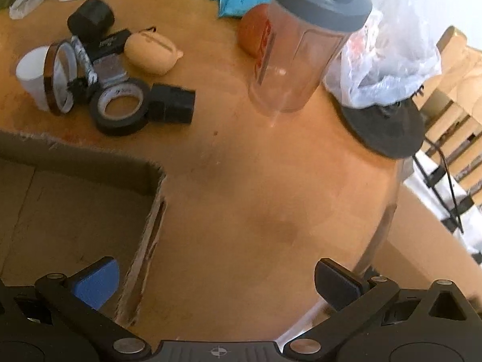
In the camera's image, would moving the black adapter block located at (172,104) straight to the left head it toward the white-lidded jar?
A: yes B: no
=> A
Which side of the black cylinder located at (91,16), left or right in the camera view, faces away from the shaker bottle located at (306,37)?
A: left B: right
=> A
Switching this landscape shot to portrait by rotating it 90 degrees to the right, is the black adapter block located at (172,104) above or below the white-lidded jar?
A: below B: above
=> A
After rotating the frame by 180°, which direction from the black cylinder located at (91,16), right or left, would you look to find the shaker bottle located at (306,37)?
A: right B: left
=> B
